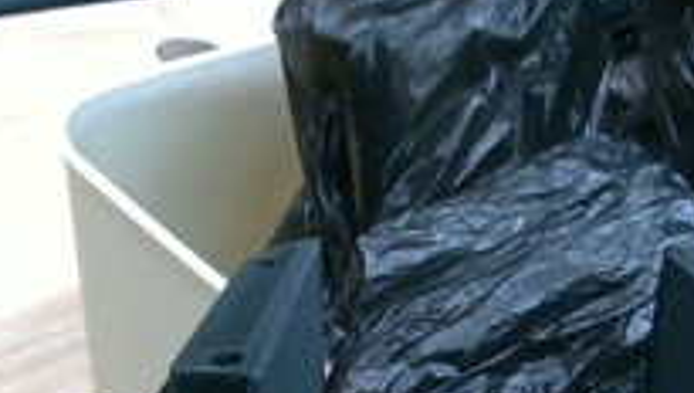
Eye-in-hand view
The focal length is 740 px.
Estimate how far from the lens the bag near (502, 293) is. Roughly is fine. 15 cm
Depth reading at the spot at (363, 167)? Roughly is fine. 17 cm
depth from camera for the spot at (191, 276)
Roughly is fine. 17 cm
